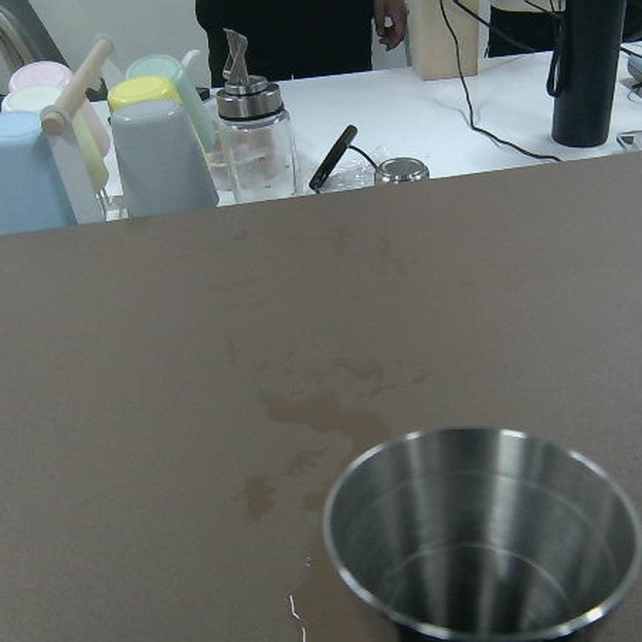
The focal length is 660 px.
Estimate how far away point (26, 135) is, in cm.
48.4
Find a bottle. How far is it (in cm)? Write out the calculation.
Pixel: (257, 141)
Edges: (219, 120), (283, 108)
Size in pixels = √((283 − 219)² + (120 − 108)²) = 65 px
Actual size ≈ 5.1 cm
Distance from the camera = focal length × actual size ÷ size in pixels = 660 × 5.1 ÷ 65 = 51.8 cm
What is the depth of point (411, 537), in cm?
20.1
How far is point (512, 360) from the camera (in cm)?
34.1
